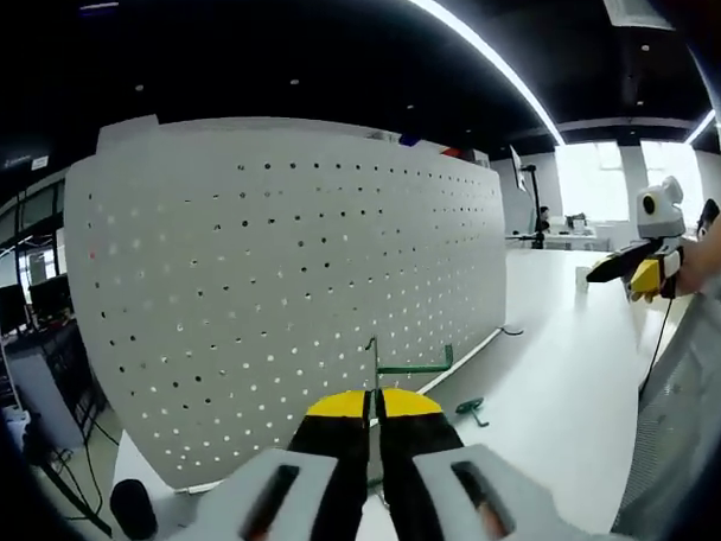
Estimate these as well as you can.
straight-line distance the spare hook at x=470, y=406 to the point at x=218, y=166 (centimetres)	41.0
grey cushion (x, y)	Grey cushion not visible
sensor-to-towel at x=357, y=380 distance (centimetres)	No towel in view
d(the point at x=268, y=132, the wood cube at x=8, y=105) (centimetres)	No wood cube in view
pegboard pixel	x=284, y=278
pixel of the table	x=555, y=396
